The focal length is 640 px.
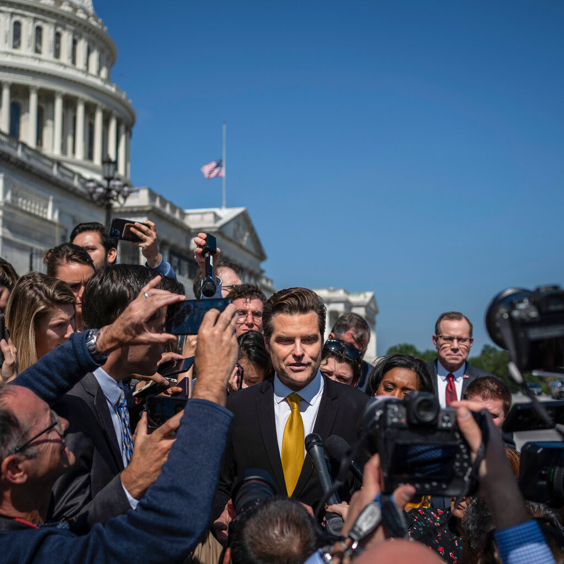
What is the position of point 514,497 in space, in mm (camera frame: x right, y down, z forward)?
(671, 622, 1838)

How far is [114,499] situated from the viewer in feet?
7.86

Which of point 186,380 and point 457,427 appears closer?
point 457,427

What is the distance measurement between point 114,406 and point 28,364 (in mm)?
866

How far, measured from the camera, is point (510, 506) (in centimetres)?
184

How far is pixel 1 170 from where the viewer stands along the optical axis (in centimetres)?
2978

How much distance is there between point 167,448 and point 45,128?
56.6 metres

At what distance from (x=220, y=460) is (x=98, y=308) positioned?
1269 millimetres

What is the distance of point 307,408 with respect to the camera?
11.8 feet

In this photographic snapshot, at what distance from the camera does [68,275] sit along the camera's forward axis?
501cm

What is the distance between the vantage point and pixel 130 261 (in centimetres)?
3884

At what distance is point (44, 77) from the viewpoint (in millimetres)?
52688

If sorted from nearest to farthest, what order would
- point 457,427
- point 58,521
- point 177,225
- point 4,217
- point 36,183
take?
point 457,427 → point 58,521 → point 4,217 → point 36,183 → point 177,225

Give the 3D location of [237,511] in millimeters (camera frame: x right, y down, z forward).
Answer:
(-168, 856, 2377)

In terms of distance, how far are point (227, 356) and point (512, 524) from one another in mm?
1010

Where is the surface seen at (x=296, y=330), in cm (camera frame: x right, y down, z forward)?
(8, 27, 359)

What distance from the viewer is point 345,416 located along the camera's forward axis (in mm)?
3520

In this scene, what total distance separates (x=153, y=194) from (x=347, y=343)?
43188 millimetres

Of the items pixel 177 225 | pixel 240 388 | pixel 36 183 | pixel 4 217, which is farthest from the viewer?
pixel 177 225

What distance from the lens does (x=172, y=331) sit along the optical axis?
7.57 ft

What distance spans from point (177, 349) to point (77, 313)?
2.76 ft

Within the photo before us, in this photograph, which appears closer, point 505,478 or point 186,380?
point 505,478

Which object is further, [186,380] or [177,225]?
[177,225]
